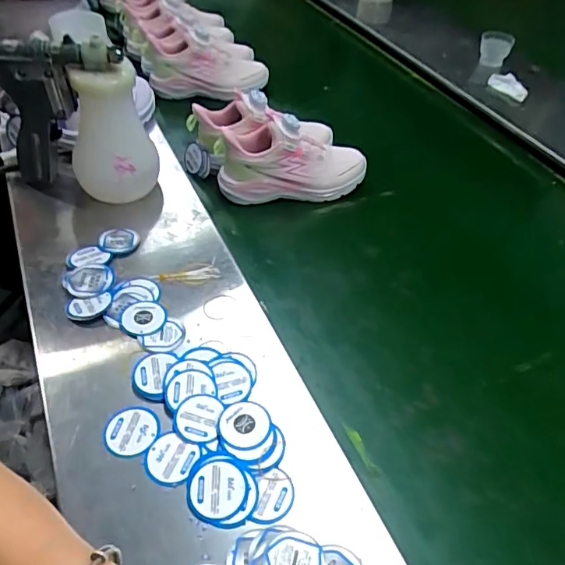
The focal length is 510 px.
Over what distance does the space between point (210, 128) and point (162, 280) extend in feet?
0.883

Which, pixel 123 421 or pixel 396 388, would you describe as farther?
pixel 396 388

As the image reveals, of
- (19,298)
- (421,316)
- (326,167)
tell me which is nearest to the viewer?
(421,316)

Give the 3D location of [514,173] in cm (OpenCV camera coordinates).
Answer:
(37.0, -17.4, 80.4)

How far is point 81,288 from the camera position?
563mm

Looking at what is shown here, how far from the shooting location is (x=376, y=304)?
61.2cm

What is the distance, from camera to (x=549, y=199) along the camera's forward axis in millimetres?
781

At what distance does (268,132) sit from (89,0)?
2.463 feet

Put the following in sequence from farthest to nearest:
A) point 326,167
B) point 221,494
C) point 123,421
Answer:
point 326,167
point 123,421
point 221,494

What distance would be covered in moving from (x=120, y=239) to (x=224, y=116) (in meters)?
0.247

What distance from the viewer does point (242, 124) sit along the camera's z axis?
71.0cm

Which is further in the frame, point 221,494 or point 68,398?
point 68,398

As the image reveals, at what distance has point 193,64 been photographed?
2.776 feet

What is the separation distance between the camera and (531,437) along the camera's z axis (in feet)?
1.654

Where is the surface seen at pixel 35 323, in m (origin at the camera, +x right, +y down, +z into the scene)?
(-0.260, 0.044, 0.533)

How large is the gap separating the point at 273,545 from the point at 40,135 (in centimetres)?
54.5

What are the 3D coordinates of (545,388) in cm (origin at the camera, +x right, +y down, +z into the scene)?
(28.5, 11.5, 54.5)

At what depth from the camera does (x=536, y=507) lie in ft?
1.503

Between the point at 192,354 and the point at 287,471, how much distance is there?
0.495ft

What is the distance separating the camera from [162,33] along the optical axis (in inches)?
35.46

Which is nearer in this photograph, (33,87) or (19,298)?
(33,87)

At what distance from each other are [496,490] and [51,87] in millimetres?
633

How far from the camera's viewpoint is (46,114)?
0.617 m
